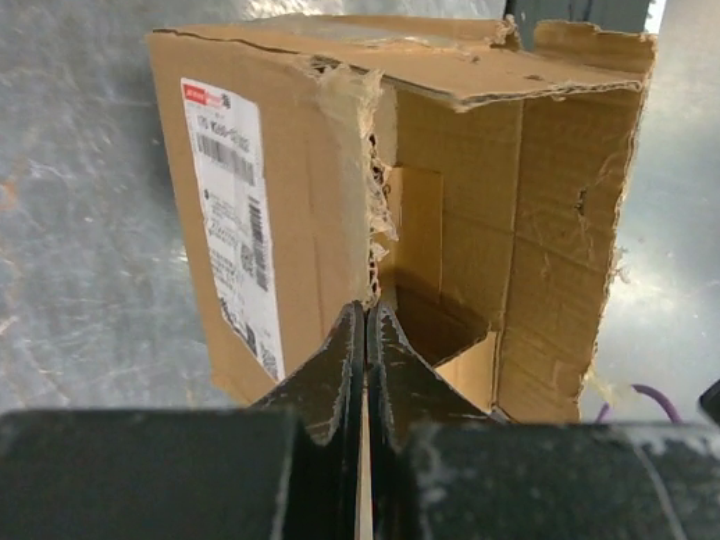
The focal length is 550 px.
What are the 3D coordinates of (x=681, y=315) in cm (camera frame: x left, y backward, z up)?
(-29.5, -49.0, -4.2)

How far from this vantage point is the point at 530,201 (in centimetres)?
25.9

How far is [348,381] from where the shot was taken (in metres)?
0.09

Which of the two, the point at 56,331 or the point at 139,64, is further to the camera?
the point at 56,331

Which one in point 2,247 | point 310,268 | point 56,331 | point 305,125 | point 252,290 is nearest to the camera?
point 305,125

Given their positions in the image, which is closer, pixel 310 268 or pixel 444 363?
pixel 310 268

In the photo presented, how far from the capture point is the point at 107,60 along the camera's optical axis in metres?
0.32

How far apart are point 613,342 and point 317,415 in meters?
0.46

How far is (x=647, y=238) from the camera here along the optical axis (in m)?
0.46

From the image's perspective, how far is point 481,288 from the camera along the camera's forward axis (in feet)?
0.99

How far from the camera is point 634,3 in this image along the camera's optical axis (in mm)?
396

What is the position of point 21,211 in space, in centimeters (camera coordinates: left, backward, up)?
(20.2, -32.6, 3.5)

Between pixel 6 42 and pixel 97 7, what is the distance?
5.3 centimetres

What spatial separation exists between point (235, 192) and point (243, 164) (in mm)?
17

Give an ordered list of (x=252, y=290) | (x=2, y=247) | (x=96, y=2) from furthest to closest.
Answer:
(x=2, y=247)
(x=96, y=2)
(x=252, y=290)

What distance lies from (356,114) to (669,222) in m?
0.42

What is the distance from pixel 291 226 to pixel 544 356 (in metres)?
0.16

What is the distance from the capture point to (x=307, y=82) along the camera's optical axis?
14.6 centimetres

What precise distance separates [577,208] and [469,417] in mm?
187

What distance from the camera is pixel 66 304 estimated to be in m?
0.35

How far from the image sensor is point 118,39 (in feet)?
1.03

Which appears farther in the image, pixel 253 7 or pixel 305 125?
pixel 253 7

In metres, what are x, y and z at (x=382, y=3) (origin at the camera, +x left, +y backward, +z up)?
(-0.015, -0.350, 0.175)
